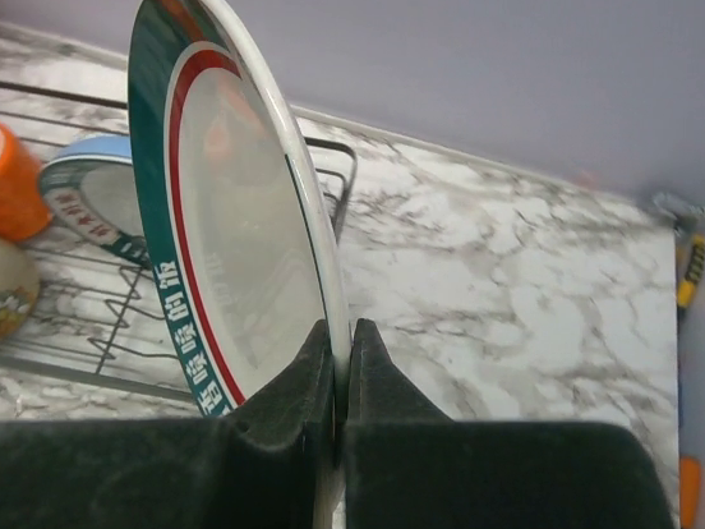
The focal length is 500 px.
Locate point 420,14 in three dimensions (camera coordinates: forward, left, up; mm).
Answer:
(482, -66, 242)

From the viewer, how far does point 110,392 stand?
0.459m

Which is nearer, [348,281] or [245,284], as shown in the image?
[245,284]

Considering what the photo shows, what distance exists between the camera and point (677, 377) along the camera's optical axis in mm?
488

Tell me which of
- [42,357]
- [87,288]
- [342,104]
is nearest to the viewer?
[42,357]

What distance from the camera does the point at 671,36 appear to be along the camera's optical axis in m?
0.422

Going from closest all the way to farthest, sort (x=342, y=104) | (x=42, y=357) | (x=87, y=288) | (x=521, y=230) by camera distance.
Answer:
(x=42, y=357), (x=87, y=288), (x=521, y=230), (x=342, y=104)

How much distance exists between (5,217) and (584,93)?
57.0 centimetres

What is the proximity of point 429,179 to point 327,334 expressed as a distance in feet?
1.591

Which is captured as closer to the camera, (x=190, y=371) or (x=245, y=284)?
(x=245, y=284)

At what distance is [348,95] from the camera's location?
23.54 inches

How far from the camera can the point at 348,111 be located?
24.44 inches

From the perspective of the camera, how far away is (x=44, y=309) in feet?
1.616

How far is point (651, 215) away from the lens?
1.897ft

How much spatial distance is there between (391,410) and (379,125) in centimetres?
57.5

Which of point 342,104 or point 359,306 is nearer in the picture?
point 359,306

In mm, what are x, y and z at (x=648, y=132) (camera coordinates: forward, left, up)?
(510, -310, 138)

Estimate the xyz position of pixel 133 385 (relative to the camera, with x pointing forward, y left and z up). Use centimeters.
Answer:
(46.2, 20.0, -11.0)

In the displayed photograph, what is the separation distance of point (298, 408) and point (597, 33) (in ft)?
1.588

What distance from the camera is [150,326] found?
0.489 meters

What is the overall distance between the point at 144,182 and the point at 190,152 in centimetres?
4.4

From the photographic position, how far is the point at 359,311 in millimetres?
507

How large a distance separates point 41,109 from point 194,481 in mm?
711
